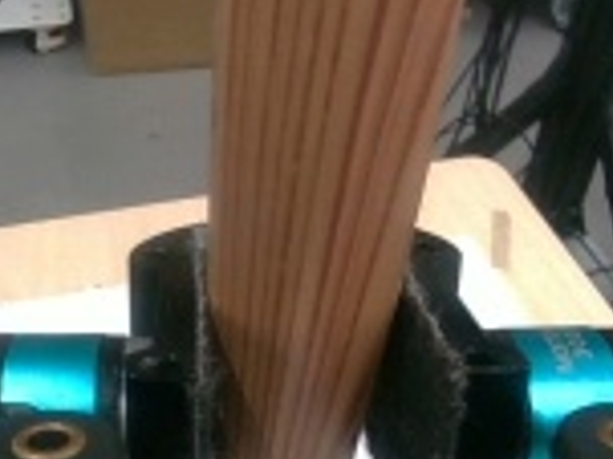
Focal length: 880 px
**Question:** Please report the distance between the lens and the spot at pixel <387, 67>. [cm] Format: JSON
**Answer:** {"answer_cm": 7.2}

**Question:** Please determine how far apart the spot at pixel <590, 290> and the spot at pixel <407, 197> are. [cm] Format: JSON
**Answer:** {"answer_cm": 57.7}

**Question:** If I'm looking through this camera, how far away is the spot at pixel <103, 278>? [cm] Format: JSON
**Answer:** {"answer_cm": 59.8}

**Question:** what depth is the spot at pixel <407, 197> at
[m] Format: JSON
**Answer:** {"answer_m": 0.082}

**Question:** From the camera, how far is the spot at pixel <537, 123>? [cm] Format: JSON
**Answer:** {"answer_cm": 152.3}

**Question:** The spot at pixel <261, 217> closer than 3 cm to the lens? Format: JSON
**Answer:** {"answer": false}

